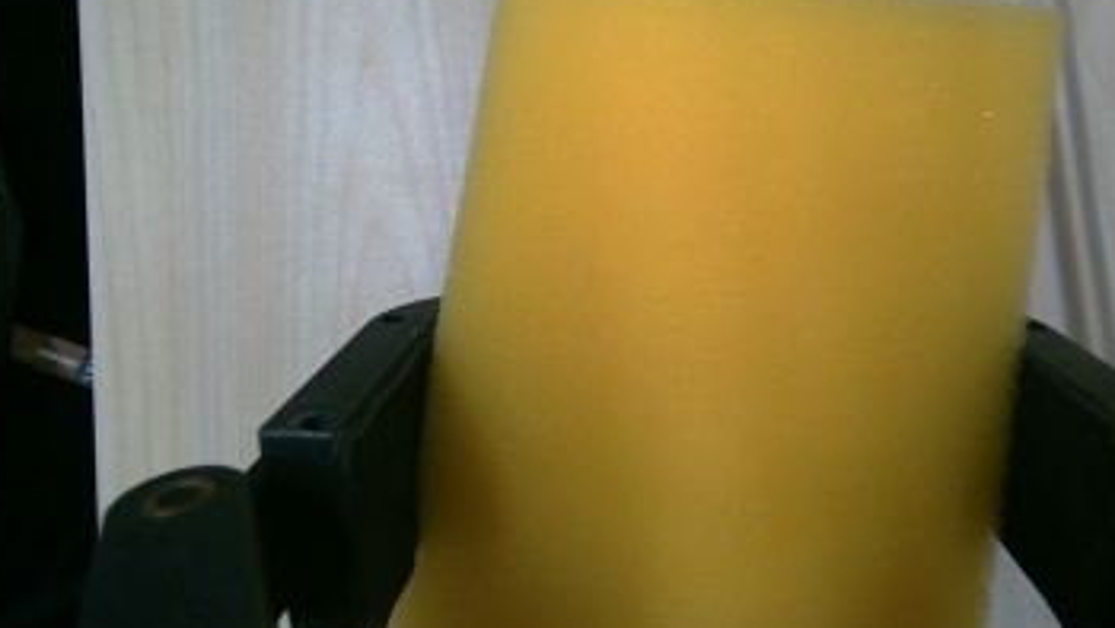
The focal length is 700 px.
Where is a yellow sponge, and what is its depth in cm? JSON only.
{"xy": [743, 301], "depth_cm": 7.5}
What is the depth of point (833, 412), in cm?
7.5
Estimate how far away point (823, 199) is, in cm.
7.4
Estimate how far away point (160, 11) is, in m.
0.16
